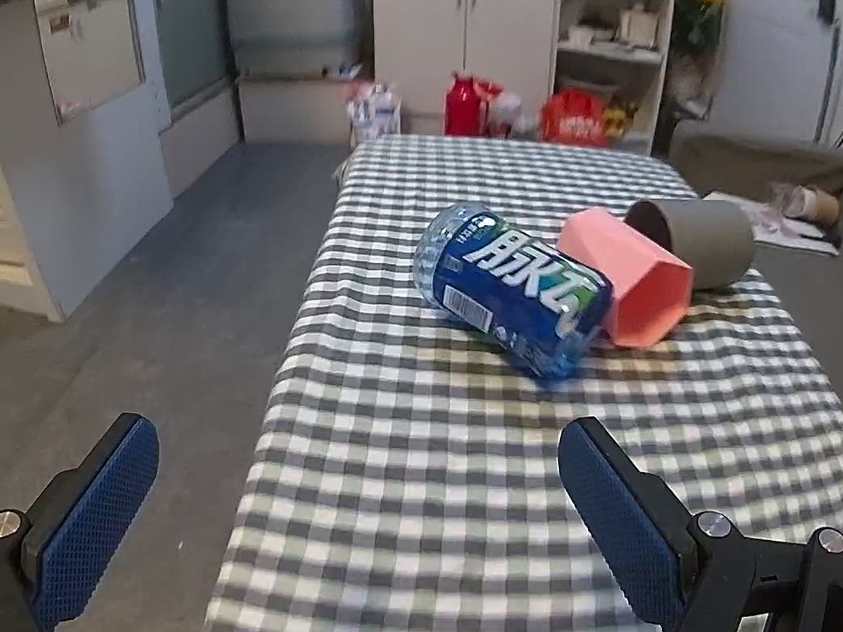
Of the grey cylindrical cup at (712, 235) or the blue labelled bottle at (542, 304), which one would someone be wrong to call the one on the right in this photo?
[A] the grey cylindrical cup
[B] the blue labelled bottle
[B] the blue labelled bottle
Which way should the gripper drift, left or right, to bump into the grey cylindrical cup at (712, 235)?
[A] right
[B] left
[A] right
